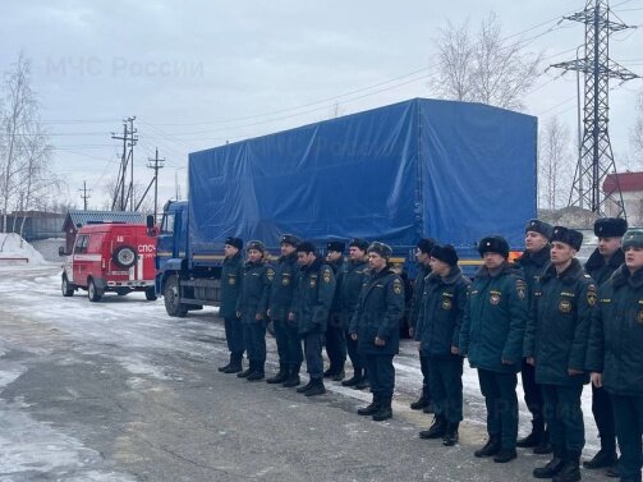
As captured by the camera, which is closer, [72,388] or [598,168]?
[72,388]

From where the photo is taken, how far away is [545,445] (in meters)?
6.40

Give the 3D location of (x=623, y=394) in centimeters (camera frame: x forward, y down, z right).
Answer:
(506, 103, 203)

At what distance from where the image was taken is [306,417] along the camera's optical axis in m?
7.77

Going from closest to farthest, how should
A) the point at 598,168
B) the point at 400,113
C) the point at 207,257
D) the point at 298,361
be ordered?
the point at 298,361 < the point at 400,113 < the point at 207,257 < the point at 598,168

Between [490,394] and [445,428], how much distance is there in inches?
28.5

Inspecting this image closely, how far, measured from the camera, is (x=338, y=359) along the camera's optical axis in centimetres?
1010

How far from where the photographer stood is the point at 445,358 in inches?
265

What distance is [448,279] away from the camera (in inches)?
274

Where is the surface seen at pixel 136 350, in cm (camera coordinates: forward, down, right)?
(1248, 177, -297)

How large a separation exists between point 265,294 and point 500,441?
170 inches

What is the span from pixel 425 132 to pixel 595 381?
653cm

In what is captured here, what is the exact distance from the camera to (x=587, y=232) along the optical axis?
25.9 m

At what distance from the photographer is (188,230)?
59.5 ft

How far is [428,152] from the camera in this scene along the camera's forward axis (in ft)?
37.2

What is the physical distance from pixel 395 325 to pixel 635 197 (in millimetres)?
48576

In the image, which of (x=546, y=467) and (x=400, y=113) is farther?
(x=400, y=113)

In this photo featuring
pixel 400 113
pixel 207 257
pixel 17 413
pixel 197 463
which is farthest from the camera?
pixel 207 257

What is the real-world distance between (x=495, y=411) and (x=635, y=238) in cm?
199

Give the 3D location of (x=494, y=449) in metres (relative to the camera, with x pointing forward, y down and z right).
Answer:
(6.24, 1.71, 1.42)

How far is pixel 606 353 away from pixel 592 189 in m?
28.6

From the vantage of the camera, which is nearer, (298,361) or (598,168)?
(298,361)

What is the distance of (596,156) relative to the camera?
32216 millimetres
